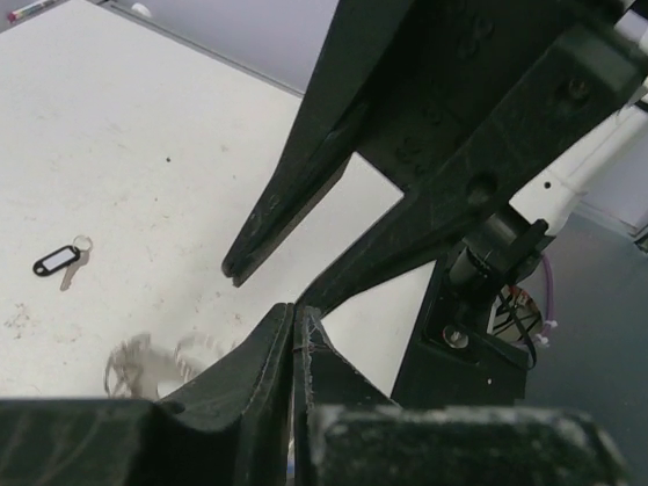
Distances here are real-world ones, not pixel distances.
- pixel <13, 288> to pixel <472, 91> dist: 48.8 cm
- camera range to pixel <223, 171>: 65.2 cm
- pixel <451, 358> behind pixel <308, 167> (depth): 39.4 cm
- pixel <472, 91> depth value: 14.5 cm
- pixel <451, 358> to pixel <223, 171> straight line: 36.4 cm
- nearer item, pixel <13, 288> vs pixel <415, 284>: pixel <13, 288>
